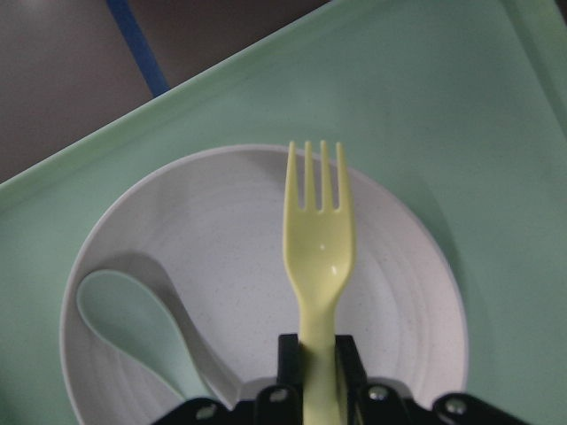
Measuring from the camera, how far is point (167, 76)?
0.221 m

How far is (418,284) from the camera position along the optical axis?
0.199 metres

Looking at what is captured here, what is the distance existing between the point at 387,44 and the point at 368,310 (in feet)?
0.444

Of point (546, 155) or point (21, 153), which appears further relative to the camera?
point (21, 153)

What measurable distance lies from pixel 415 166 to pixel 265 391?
0.463 feet

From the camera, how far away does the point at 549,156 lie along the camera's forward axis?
20.3cm

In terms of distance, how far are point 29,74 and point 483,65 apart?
242 mm

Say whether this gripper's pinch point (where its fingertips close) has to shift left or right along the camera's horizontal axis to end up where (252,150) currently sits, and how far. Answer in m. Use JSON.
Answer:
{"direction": "left", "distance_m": 0.027}

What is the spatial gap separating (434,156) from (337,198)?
0.226 ft

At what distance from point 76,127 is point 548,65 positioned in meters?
0.247

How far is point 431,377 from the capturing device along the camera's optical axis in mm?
199

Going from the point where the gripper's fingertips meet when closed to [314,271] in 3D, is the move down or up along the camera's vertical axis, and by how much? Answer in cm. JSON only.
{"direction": "up", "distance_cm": 3.5}

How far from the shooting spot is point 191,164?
0.634ft

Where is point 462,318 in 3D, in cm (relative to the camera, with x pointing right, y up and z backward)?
(8.0, -4.7, -18.6)

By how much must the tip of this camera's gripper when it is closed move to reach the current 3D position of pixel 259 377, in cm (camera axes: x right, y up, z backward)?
(-2.0, 0.7, 3.4)

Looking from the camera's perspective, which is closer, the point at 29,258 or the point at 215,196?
the point at 215,196

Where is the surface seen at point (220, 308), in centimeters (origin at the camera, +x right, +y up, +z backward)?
(-3.4, -5.0, -21.8)

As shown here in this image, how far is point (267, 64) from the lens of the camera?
213mm

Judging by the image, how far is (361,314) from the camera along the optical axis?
212 mm

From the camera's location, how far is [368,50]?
209 mm

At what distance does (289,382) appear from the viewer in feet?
0.399

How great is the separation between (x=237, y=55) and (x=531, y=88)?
147mm

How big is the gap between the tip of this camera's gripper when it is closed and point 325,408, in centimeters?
2.1

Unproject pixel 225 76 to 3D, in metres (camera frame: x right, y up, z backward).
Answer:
(-0.031, 0.072, -0.215)
